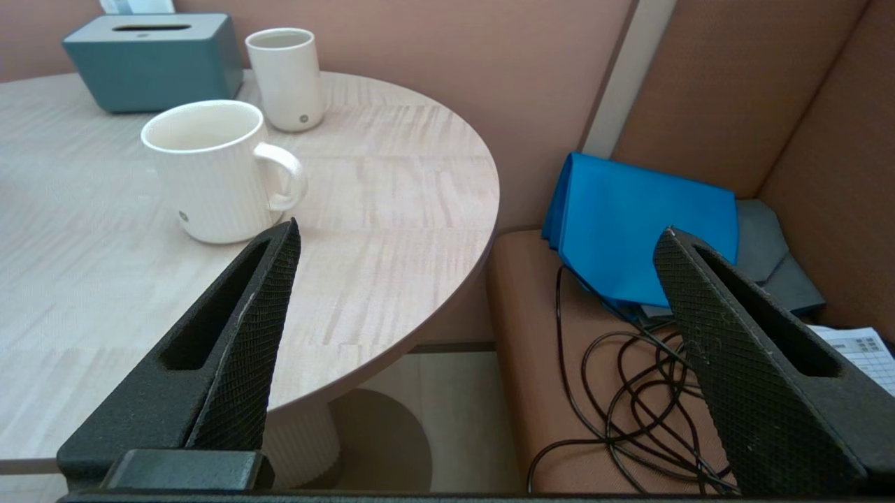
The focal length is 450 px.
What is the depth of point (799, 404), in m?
0.069
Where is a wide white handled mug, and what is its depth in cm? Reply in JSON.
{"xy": [210, 168], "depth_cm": 34.5}
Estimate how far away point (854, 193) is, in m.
0.632
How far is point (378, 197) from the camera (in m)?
0.448
